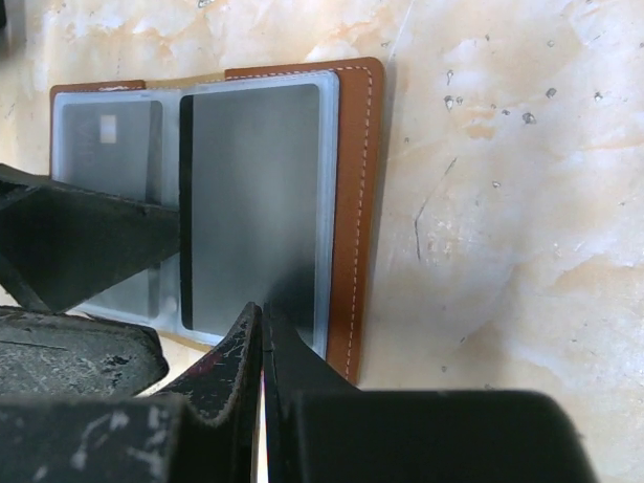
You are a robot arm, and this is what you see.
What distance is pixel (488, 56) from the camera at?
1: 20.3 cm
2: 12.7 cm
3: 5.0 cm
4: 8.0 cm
2: 12.7 cm

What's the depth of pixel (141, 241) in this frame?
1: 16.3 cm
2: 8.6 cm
1: 16.3 cm

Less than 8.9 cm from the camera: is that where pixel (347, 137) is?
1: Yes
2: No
2: No

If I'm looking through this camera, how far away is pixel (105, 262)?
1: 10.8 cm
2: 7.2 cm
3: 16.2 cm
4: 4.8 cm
3: 16.2 cm

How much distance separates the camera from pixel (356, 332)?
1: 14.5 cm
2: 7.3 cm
1: 14.5 cm

